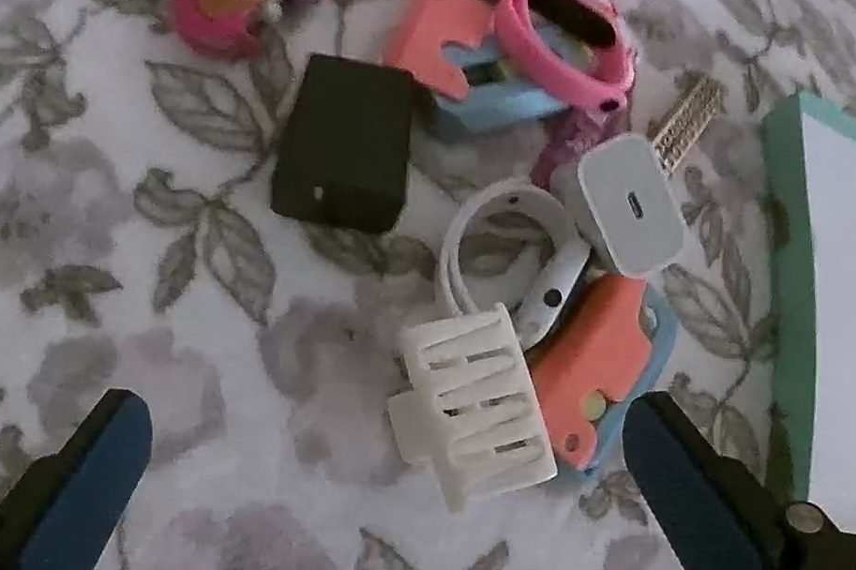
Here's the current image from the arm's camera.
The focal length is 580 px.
[request] Between saying the white charger cube at (632, 205) is on the photo's right and saying it is on the photo's left, which is accurate, the second or the first?
[reply] the first
[request] With y measured upward from the image's bottom edge, which of the pink watch or the white charger cube at (632, 205) comes first when sorting by y descending?
[reply] the pink watch
[request] If y increases upward from the bottom of the image, is the y of the white charger cube at (632, 205) minus the y of the pink watch positive or negative?
[reply] negative
